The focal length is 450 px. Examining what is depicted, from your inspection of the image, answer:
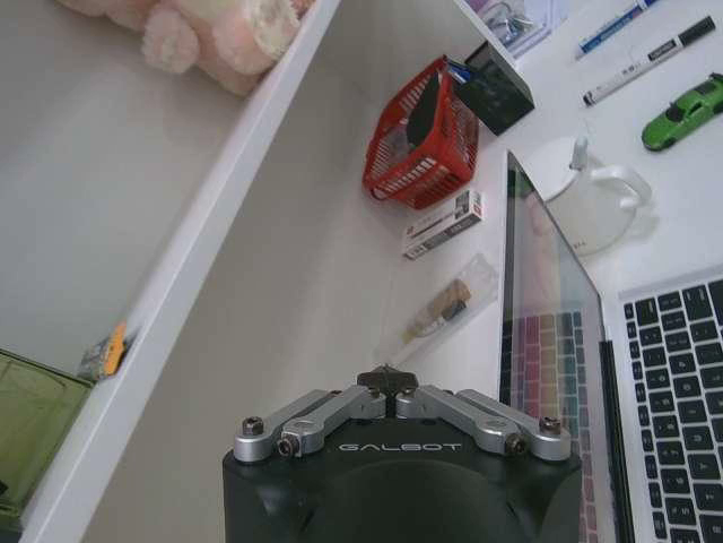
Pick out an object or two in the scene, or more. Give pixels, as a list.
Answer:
- screen [548,339]

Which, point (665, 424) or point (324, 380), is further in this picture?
point (324, 380)

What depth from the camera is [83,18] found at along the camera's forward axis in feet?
1.667

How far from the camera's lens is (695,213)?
1.315ft

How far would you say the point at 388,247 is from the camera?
693mm

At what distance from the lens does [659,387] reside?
35.3cm

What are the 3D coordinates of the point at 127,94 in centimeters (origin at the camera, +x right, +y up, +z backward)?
(-27.9, 21.7, -52.2)

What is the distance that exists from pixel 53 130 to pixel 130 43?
14.8cm

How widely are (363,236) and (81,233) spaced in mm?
362

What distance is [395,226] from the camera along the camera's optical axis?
2.341 feet

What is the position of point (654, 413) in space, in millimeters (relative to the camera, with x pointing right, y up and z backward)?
(230, -107, -346)

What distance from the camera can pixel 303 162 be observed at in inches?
25.71

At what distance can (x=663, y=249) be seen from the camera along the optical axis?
409 mm

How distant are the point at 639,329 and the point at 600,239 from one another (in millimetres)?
104

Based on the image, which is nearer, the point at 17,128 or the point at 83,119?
the point at 17,128

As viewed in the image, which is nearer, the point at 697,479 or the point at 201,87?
the point at 697,479

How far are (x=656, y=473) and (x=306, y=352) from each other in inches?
14.82

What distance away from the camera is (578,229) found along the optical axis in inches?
17.37
